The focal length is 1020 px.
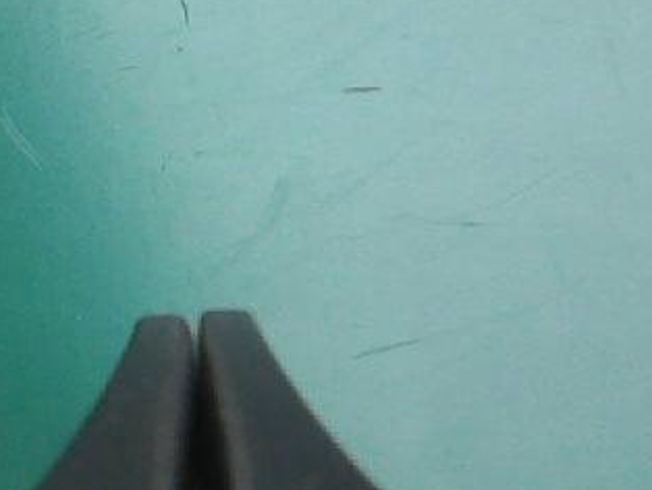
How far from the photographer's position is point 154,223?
24.1 centimetres

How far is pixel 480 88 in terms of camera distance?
0.831ft

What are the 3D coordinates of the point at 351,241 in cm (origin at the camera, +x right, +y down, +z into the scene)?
(0.6, -0.1, 24.1)

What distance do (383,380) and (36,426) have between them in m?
0.08

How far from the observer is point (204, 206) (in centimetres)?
24.2

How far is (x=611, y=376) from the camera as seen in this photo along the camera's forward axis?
0.23 m

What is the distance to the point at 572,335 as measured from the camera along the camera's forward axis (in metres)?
0.24

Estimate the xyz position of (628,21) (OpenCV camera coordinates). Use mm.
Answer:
(73, -55, 260)

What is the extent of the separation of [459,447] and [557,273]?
0.04 m

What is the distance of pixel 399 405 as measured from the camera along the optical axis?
9.06 inches

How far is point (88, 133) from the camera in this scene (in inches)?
9.73

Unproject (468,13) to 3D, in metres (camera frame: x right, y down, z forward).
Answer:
(0.036, -0.058, 0.260)

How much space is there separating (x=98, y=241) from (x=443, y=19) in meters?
0.10

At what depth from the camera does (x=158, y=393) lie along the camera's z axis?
0.318 feet

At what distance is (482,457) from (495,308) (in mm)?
32

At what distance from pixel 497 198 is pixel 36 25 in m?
0.12

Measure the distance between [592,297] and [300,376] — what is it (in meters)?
0.07

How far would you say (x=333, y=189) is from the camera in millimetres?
244
